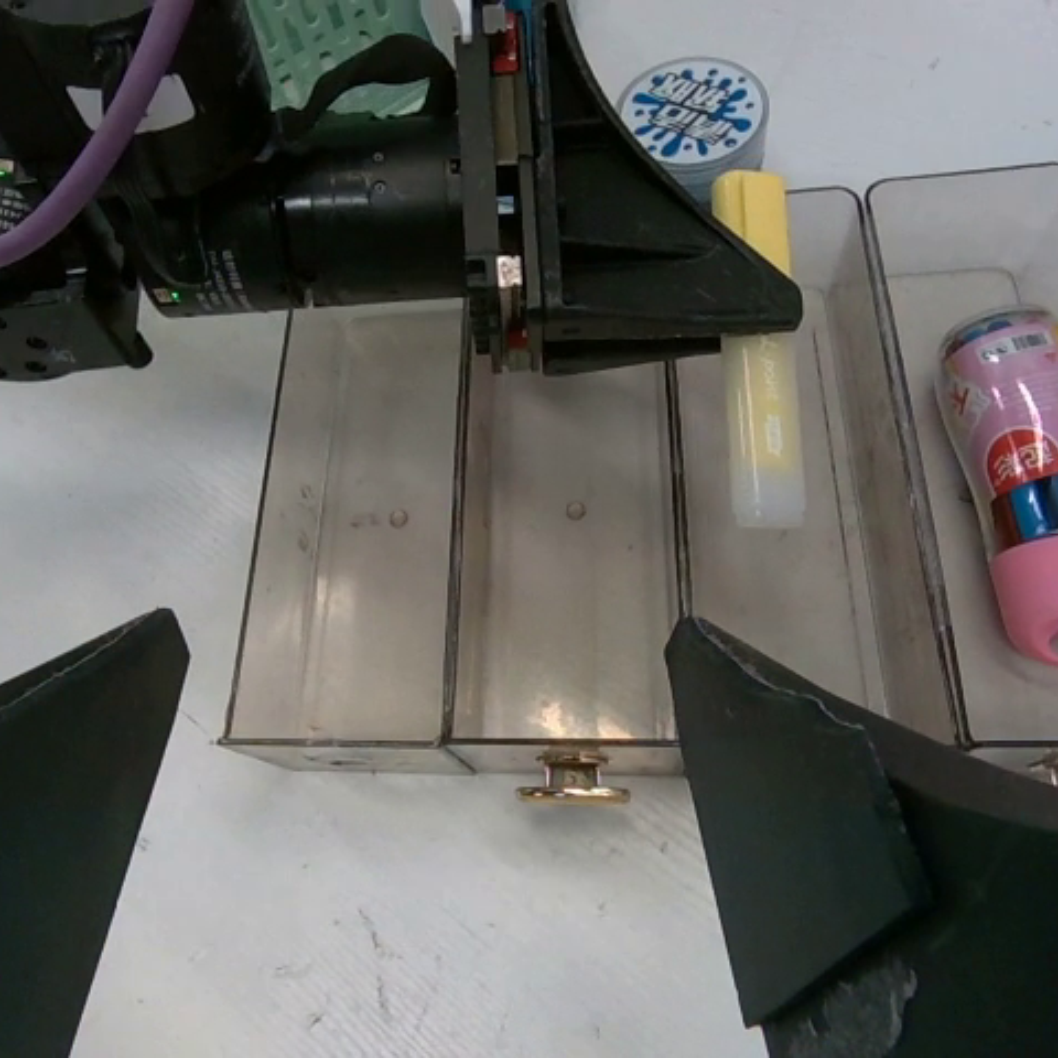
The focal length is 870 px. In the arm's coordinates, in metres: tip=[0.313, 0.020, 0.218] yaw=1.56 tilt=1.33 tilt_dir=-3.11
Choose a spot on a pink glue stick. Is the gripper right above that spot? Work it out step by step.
Pink glue stick: pixel (1023, 497)
Going straight down, the gripper lands at: (520, 792)
Gap right in the image: about 0.183 m
Gap up in the image: about 0.097 m
Image right, in the arm's axes = (cos(yaw), sin(yaw)) = (cos(1.56), sin(1.56)) = (0.011, 1.000)
Image up, in the arm's axes = (-sin(yaw), cos(yaw)) = (-1.000, 0.011)
Move = gap right * image right + gap up * image up = 0.183 * (0.011, 1.000) + 0.097 * (-1.000, 0.011) = (-0.095, 0.184) m
New position = tip + move = (0.313, 0.020) + (-0.095, 0.184) = (0.218, 0.204) m
Distance to move = sqrt((-0.095)^2 + 0.184^2) = 0.207 m
Lined up (within 0.02 m)? 0.207 >= 0.02, so no
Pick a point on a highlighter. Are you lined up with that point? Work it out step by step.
Highlighter: pixel (759, 375)
Going straight down, the gripper lands at: (520, 792)
Gap right in the image: about 0.083 m
Gap up in the image: about 0.110 m
Image right, in the arm's axes = (cos(yaw), sin(yaw)) = (cos(1.56), sin(1.56)) = (0.011, 1.000)
Image up, in the arm's axes = (-sin(yaw), cos(yaw)) = (-1.000, 0.011)
Move = gap right * image right + gap up * image up = 0.083 * (0.011, 1.000) + 0.110 * (-1.000, 0.011) = (-0.109, 0.084) m
New position = tip + move = (0.313, 0.020) + (-0.109, 0.084) = (0.204, 0.104) m
Distance to move = sqrt((-0.109)^2 + 0.084^2) = 0.138 m
Lined up (within 0.02 m)? 0.138 >= 0.02, so no
